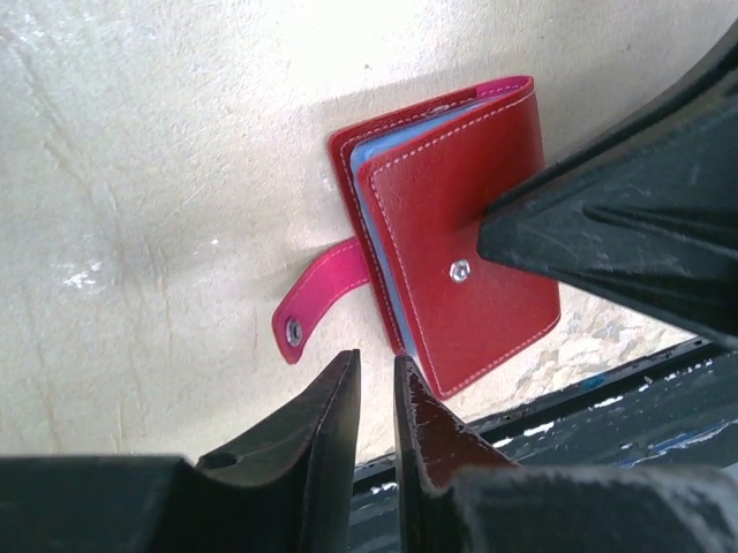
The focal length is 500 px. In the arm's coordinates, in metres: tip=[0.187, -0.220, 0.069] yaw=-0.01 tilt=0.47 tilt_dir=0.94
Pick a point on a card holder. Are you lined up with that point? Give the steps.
Card holder: at (437, 156)
Going straight down, the gripper lands at: (341, 281)
Gap right in the picture ≈ 0.029 m
Gap up in the picture ≈ 0.053 m
Picture right, in the arm's axes = (cos(yaw), sin(yaw)) = (cos(-0.01), sin(-0.01)) = (1.000, -0.010)
Picture up, in the arm's axes = (-sin(yaw), cos(yaw)) = (0.010, 1.000)
Move = gap right * picture right + gap up * picture up = 0.029 * (1.000, -0.010) + 0.053 * (0.010, 1.000) = (0.030, 0.053) m
New position = tip + move = (0.187, -0.220) + (0.030, 0.053) = (0.217, -0.167) m
Length of the move = sqrt(0.030^2 + 0.053^2) = 0.061 m
Lined up (within 0.02 m)? 0.061 >= 0.02, so no
